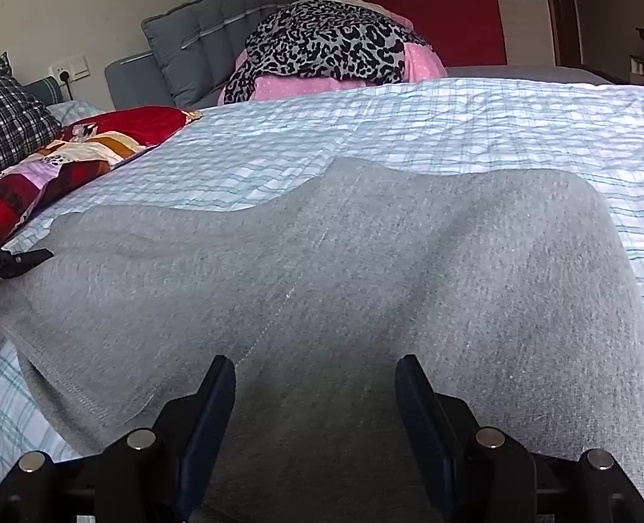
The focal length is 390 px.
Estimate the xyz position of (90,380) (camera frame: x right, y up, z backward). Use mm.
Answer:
(-123, -63, -172)

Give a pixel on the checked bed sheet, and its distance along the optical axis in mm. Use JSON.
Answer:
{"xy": [600, 139], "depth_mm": 389}

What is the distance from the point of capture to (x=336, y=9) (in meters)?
1.255

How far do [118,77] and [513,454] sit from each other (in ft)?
5.295

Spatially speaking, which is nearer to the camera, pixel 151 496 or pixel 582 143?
pixel 151 496

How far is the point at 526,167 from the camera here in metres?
0.351

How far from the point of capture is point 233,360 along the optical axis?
163 millimetres

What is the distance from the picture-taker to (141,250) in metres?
0.269

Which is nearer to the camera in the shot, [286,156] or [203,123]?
[286,156]

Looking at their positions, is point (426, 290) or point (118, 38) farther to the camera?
point (118, 38)

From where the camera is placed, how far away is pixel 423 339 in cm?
14.5

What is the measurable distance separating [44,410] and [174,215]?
0.668 ft

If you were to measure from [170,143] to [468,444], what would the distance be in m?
0.800

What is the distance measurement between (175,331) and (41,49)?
4.559 feet

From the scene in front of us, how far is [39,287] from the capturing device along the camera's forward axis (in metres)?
0.241

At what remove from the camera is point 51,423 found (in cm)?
16.1

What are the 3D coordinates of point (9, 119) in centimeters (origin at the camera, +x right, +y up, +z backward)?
(-72.8, 33.7, -63.8)

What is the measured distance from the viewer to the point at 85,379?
17.3cm
